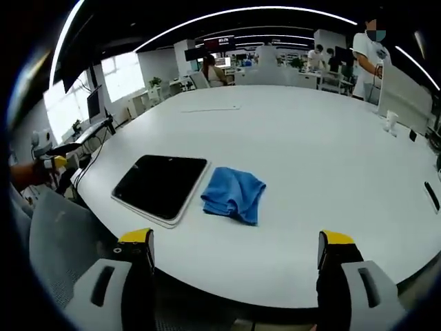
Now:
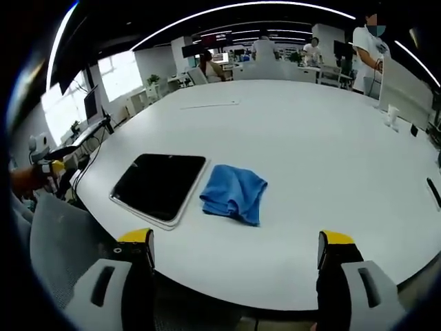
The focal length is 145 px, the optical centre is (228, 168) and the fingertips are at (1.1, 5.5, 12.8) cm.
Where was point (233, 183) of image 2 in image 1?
[233, 184]
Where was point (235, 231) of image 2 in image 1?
[234, 231]
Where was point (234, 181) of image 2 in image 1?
[234, 182]
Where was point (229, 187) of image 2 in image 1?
[228, 188]
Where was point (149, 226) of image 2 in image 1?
[149, 225]
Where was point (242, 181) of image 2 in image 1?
[242, 183]
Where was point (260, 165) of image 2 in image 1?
[259, 168]
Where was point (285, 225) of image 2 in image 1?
[283, 226]
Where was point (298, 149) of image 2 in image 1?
[297, 154]
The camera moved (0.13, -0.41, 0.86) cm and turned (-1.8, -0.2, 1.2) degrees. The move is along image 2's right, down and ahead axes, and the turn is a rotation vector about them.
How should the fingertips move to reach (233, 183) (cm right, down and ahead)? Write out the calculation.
Match in image 1: (233, 184)
Lens distortion: small
Without the rotation = (233, 184) rotated by (1.8, 0.2, -1.2) degrees = (234, 179)
Parallax in y = 179 − 183 = -4 px, too small to triangulate
Depth ≈ 21.4 cm
Right of the camera ≈ 0.9 cm
Down from the camera ≈ 2.3 cm
From the fingertips = (right, down, depth) − fingertips = (0.9, 2.3, 21.4) − (1.1, 5.5, 12.8) = (-0.2, -3.2, 8.6) cm
Between the fingers? no
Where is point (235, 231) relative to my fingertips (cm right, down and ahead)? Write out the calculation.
Match in image 1: (234, 231)
Lens distortion: small
Without the rotation = (234, 231) rotated by (1.8, 0.2, -1.2) degrees = (236, 226)
Parallax in y = 226 − 231 = -5 px, too small to triangulate
Depth ≈ 17.7 cm
Right of the camera ≈ 0.9 cm
Down from the camera ≈ 8.3 cm
From the fingertips = (right, down, depth) − fingertips = (0.9, 8.3, 17.7) − (1.1, 5.5, 12.8) = (-0.2, 2.8, 4.9) cm
Between the fingers? no
